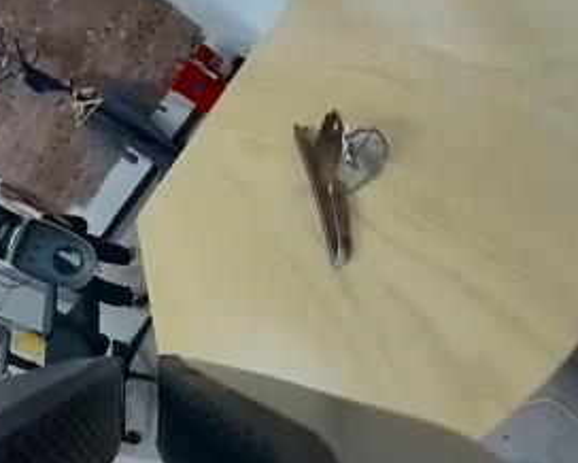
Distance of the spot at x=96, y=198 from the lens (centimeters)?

The depth is 259.8 cm.

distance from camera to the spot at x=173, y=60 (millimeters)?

I'd estimate 2358 mm.

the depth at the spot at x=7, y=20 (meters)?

Depth: 1.479 m.

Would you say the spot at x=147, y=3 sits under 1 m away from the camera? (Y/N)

N

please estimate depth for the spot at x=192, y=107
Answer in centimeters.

I'd estimate 247.5 cm.

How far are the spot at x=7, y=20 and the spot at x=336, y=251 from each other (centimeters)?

I get 288.6 cm.

